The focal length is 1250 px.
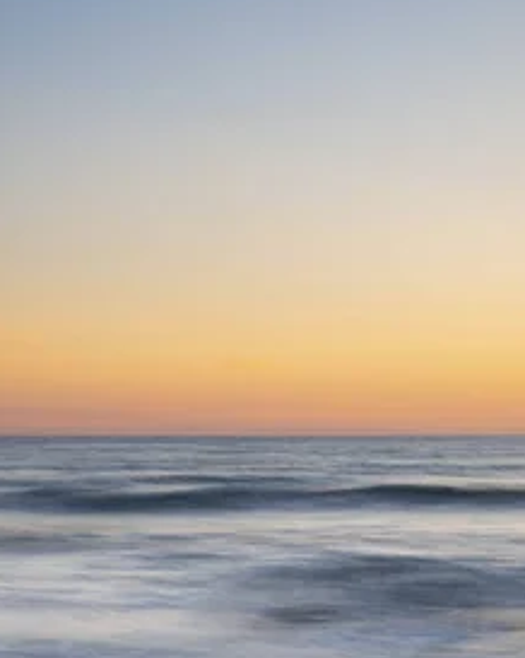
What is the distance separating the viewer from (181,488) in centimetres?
4965

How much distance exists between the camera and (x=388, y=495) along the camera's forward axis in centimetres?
4586

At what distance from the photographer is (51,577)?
17.3m

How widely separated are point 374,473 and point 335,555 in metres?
43.4

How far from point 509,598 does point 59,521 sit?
1796 cm

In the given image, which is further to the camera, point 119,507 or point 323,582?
point 119,507

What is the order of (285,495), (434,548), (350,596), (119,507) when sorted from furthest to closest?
(285,495), (119,507), (434,548), (350,596)

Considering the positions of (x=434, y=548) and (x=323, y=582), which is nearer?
(x=323, y=582)

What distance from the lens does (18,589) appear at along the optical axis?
1557 centimetres

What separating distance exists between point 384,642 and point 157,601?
13.1 feet

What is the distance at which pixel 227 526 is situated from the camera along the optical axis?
30.7 meters

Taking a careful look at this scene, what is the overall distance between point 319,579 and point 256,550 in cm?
553

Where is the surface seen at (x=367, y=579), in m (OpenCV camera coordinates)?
(1.51, 3.62, 17.75)

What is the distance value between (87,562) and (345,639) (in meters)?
8.83

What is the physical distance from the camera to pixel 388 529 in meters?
29.6

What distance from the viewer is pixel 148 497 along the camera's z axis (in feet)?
141

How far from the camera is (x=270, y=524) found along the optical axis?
31553 mm

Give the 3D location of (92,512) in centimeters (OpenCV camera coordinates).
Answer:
(-495, 536, 3602)

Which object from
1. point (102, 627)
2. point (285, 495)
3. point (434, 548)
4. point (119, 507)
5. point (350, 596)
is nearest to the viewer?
point (102, 627)

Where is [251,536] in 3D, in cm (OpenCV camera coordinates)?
(-24, 461, 2735)

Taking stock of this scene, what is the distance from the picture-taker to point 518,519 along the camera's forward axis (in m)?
33.9

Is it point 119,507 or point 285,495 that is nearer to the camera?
point 119,507

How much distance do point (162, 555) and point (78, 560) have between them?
81.2 inches
